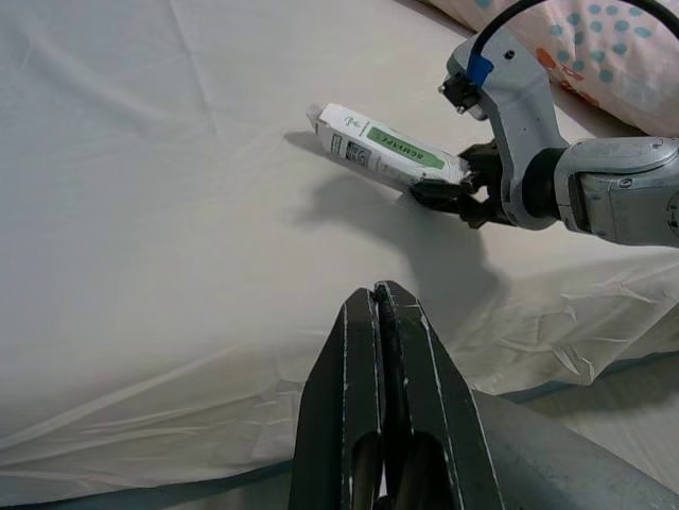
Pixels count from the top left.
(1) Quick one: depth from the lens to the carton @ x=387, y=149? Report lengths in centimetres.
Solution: 38.9cm
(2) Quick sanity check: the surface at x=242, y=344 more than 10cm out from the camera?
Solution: Yes
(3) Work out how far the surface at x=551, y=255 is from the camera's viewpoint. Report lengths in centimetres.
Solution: 39.6cm
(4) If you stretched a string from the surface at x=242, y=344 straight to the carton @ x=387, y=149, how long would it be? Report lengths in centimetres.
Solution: 21.1cm
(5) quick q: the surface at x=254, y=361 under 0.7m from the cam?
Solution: Yes
